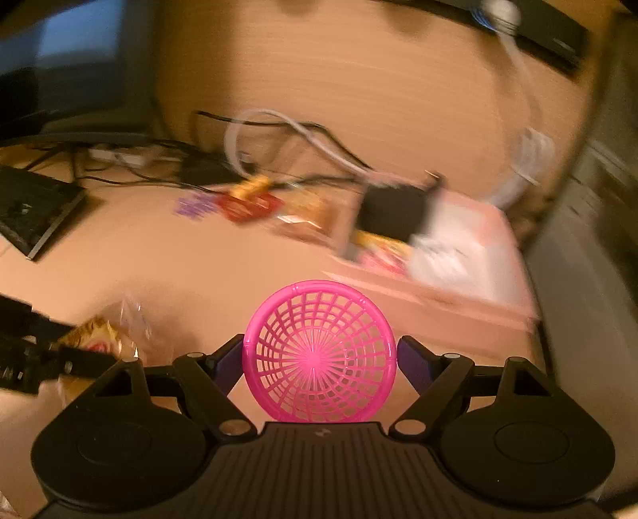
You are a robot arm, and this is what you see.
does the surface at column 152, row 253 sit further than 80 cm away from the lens no
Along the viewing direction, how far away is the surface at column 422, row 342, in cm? 27.8 cm
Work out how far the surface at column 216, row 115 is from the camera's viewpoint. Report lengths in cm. 38.8 cm
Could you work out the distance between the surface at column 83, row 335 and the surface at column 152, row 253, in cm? 18.2 cm
